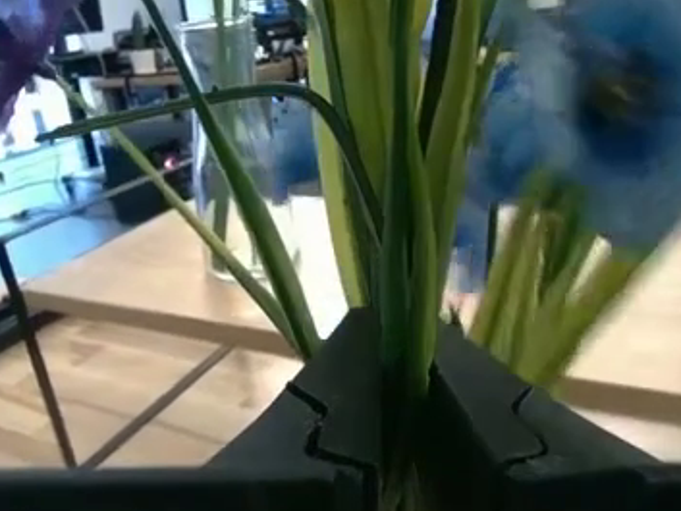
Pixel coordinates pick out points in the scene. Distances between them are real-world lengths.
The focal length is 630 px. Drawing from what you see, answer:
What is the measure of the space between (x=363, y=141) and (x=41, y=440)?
1.564 ft

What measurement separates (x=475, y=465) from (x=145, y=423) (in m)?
0.47

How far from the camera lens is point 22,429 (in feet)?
1.65

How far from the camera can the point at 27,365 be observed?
1.957 feet

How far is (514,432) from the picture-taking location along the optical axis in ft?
0.21

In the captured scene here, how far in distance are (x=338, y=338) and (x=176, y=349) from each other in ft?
1.74

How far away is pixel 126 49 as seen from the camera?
12.609 ft

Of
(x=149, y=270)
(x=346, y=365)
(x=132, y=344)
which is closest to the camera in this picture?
(x=346, y=365)

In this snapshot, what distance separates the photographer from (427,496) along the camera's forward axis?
0.09m

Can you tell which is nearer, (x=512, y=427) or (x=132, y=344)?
(x=512, y=427)

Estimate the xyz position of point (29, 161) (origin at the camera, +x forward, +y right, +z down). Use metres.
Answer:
(4.643, -2.318, -0.708)

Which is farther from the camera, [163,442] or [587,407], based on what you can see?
[163,442]

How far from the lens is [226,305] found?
13.11 inches

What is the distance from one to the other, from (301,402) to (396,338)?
1.21 inches

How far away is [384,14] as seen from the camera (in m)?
0.09

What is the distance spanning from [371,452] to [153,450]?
43.8cm

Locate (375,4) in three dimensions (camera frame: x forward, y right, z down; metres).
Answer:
(0.092, 0.005, -0.038)

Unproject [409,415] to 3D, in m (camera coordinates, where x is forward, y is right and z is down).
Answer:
(0.091, 0.010, 0.023)

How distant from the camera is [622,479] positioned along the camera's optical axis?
39mm

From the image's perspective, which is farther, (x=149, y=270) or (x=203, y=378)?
(x=203, y=378)

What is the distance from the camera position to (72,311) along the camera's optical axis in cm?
37.0

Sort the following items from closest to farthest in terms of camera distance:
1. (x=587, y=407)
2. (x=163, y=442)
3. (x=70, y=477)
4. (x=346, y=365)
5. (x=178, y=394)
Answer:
(x=70, y=477) < (x=346, y=365) < (x=587, y=407) < (x=163, y=442) < (x=178, y=394)

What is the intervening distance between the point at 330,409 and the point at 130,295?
312 mm
